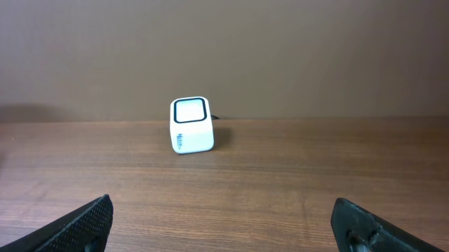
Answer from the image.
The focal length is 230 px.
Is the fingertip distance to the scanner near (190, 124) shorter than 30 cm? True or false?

false

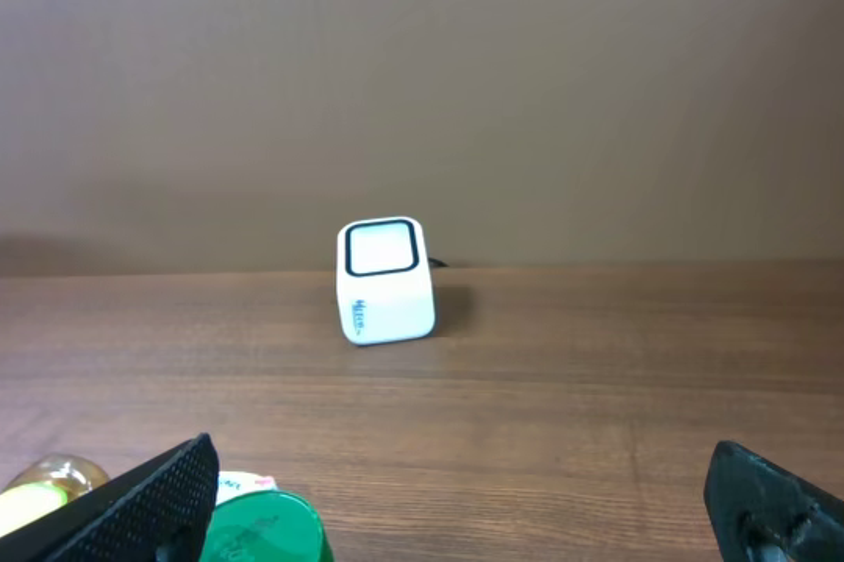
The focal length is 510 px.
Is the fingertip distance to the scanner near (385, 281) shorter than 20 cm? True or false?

false

